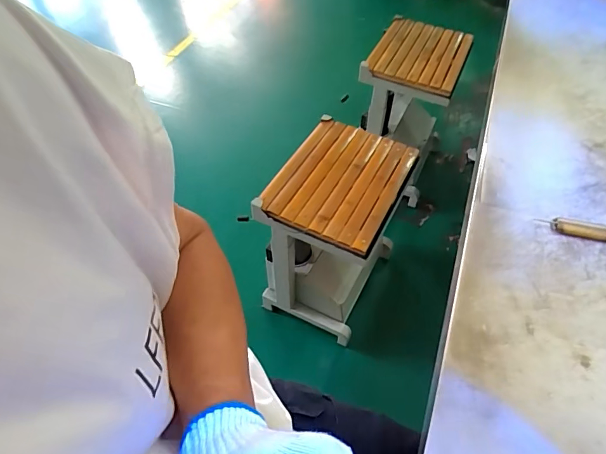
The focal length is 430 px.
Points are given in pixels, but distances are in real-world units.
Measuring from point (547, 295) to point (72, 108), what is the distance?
553mm

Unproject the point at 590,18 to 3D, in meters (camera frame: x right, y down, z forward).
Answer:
(0.731, -0.530, 1.037)

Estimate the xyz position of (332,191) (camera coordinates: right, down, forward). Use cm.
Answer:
(7.2, -8.7, 103.0)

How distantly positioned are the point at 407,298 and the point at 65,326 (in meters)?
1.388

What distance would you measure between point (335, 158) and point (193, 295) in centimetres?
78.5

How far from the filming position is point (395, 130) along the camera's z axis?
5.326ft

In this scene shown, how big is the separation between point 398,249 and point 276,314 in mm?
503

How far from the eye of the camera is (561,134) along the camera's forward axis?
742 mm

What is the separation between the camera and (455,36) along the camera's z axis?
1.446 m

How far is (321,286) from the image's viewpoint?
1.211m

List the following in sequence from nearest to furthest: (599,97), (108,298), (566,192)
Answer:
(108,298) → (566,192) → (599,97)

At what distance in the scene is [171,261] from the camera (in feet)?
1.164

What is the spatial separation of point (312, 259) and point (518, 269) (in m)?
0.683

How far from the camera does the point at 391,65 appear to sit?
132.4 cm

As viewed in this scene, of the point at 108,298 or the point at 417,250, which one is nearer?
the point at 108,298

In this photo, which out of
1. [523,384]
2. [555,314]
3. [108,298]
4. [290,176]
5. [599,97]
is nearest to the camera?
[108,298]

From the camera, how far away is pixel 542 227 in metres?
0.604

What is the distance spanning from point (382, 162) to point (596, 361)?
2.323 feet

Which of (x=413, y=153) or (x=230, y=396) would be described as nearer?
(x=230, y=396)

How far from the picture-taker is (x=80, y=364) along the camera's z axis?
221 mm

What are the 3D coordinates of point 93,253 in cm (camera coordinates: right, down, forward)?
(-11.6, 1.5, 24.6)

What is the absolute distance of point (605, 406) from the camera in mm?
447

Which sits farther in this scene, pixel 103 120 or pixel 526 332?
pixel 526 332
